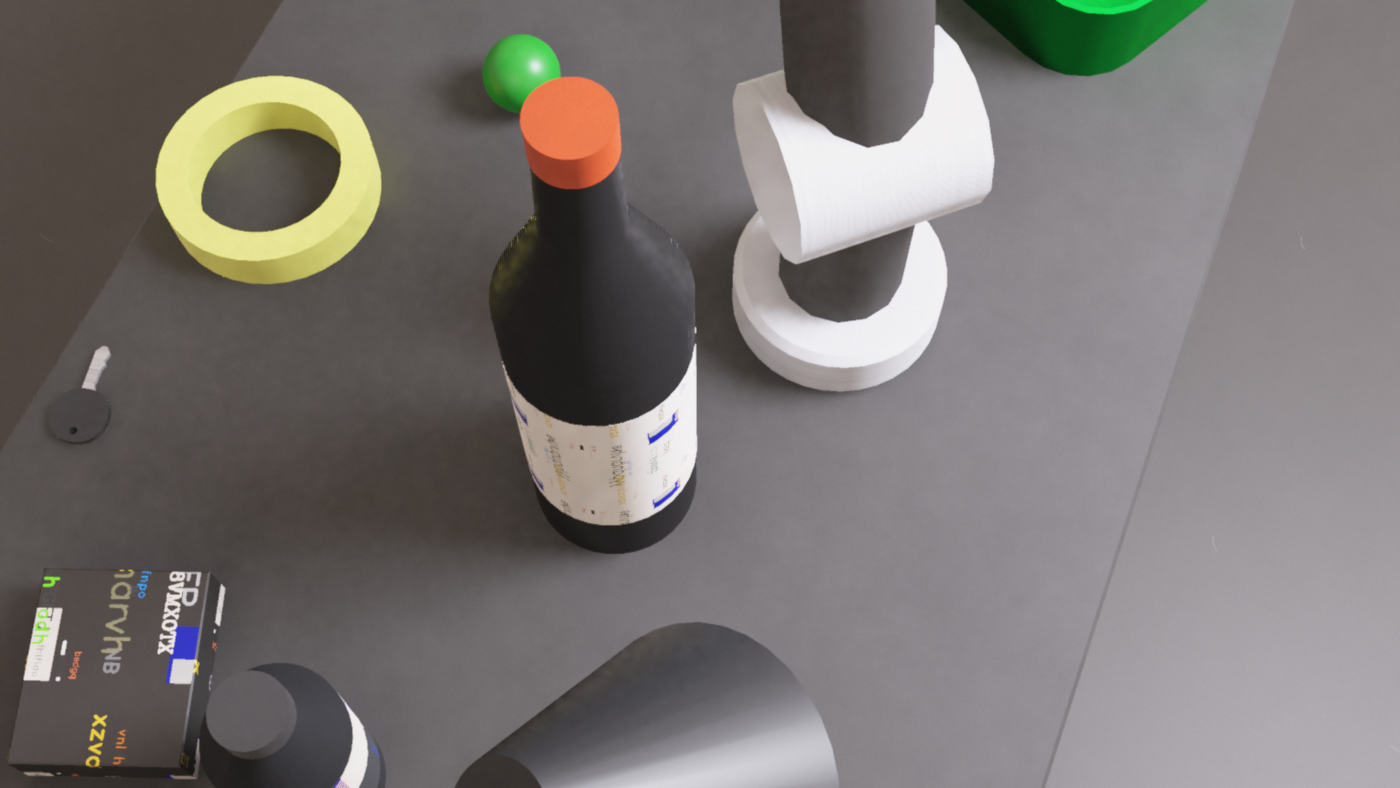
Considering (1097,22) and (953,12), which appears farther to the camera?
(953,12)

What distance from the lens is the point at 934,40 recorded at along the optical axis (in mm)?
638

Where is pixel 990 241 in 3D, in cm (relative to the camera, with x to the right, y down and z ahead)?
(14.6, -7.7, 83.0)

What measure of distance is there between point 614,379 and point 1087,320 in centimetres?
31.3

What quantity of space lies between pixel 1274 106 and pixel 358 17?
1.030 m

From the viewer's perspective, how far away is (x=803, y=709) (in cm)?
49.9

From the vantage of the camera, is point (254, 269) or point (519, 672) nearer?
point (519, 672)

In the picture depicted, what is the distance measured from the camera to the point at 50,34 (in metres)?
1.635

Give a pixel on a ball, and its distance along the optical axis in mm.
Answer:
[518, 70], 828 mm

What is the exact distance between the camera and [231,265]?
806 millimetres

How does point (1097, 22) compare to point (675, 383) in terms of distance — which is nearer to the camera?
point (675, 383)

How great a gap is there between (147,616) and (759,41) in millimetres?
425

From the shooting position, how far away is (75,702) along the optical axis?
0.708m

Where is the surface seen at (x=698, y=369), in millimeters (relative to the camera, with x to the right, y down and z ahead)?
(-1, -12, 801)

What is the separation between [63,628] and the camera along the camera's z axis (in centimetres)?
72.1

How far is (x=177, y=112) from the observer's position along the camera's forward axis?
62.90 inches

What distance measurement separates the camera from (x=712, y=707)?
0.487 m

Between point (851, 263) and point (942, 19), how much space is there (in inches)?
9.01
